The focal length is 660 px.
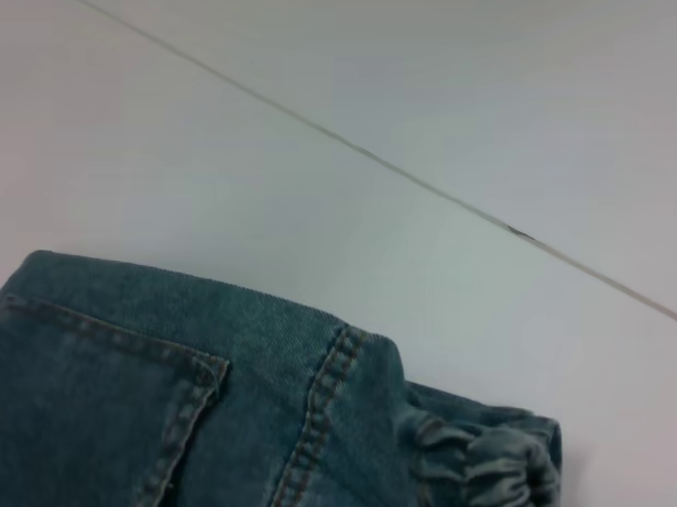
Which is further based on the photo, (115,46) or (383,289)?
(115,46)

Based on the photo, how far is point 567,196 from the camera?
1.340 feet

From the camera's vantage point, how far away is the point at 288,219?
1.231ft

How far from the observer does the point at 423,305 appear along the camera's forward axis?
0.338m

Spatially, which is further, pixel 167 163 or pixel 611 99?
pixel 611 99

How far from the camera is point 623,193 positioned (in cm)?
41.6

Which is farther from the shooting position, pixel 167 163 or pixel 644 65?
pixel 644 65

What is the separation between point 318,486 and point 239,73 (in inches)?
13.04

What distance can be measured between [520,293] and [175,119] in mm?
242

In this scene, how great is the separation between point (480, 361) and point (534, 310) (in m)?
0.047

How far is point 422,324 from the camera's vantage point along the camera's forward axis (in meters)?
0.328

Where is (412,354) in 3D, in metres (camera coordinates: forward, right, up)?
(0.315, 0.035, -0.048)

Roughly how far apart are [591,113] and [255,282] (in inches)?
11.23

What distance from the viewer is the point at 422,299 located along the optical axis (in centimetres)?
34.0

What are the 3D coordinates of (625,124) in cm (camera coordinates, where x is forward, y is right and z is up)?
(47.0, 20.1, 9.0)

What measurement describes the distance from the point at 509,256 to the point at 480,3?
316 mm

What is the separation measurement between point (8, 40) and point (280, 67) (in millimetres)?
195

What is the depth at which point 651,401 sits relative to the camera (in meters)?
0.308

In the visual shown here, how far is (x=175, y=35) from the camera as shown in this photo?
507 millimetres

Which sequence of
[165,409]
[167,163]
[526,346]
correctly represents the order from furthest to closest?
[167,163] → [526,346] → [165,409]

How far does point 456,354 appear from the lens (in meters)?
0.317

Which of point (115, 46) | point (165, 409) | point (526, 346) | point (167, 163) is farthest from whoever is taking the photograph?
point (115, 46)

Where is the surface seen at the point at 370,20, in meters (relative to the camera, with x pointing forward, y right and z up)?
(0.551, 0.026, 0.192)
